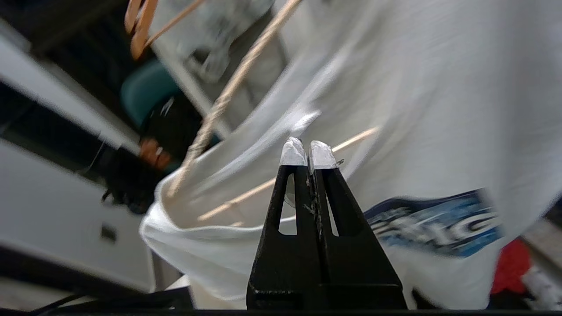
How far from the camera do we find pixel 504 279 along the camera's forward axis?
74.5 centimetres

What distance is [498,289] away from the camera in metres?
0.735

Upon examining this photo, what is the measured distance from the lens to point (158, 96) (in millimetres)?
981

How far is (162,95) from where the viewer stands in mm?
984

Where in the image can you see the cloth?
[416, 100]
